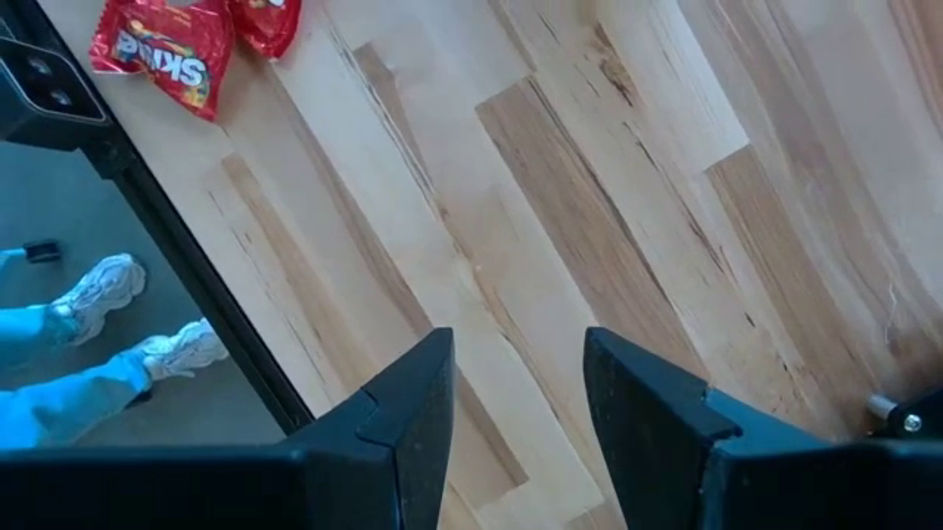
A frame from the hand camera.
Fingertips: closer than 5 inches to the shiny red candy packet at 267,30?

no

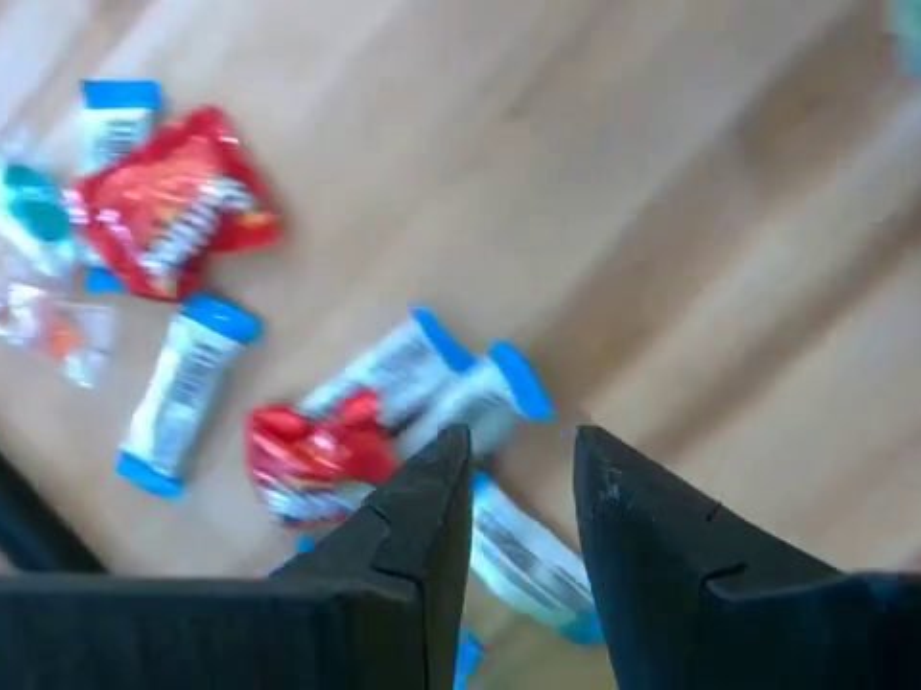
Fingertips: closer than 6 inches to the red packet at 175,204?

no

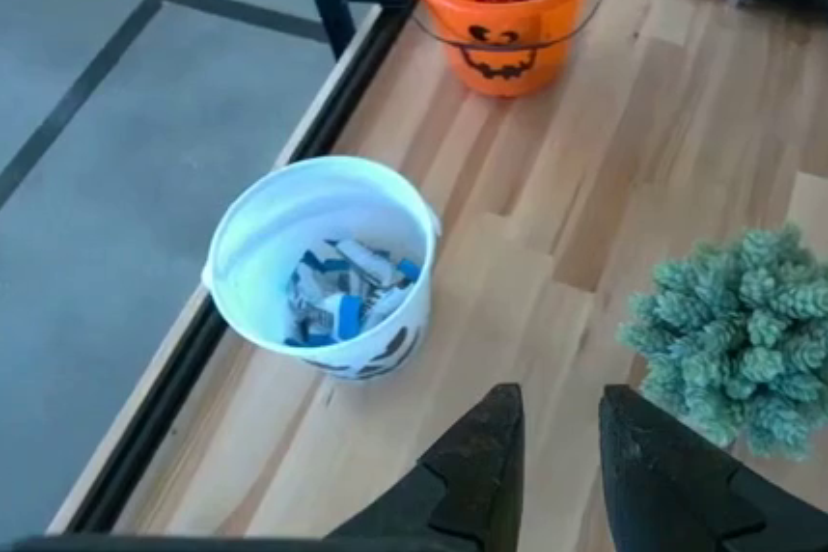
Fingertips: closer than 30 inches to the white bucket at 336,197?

yes

